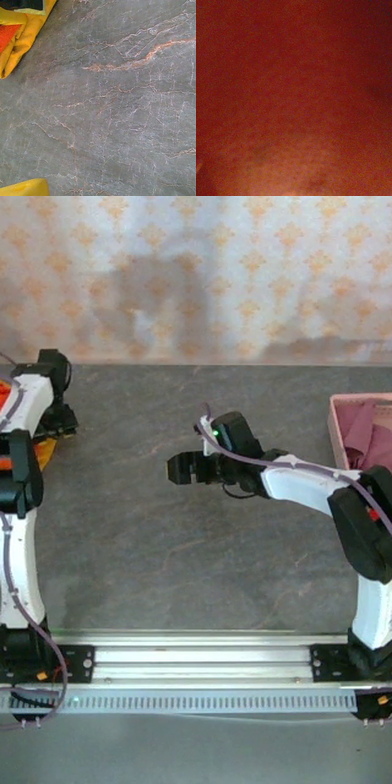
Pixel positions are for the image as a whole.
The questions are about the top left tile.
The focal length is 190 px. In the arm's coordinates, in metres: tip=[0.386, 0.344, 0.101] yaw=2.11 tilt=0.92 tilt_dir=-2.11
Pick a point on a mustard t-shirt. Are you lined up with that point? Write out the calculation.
Mustard t-shirt: pixel (16, 44)
Spot straight below the gripper: (176, 183)
Gap right in the picture ≈ -0.261 m
Gap up in the picture ≈ 0.233 m
Picture right, in the arm's axes = (cos(yaw), sin(yaw)) = (cos(2.11), sin(2.11)) = (-0.513, 0.858)
Picture up, in the arm's axes = (-sin(yaw), cos(yaw)) = (-0.858, -0.513)
Move = gap right * picture right + gap up * picture up = -0.261 * (-0.513, 0.858) + 0.233 * (-0.858, -0.513) = (-0.066, -0.343) m
New position = tip + move = (0.386, 0.344) + (-0.066, -0.343) = (0.320, 0.001) m
Distance to move = sqrt((-0.066)^2 + (-0.343)^2) = 0.349 m
Lined up (within 0.02 m)? 0.349 >= 0.02, so no
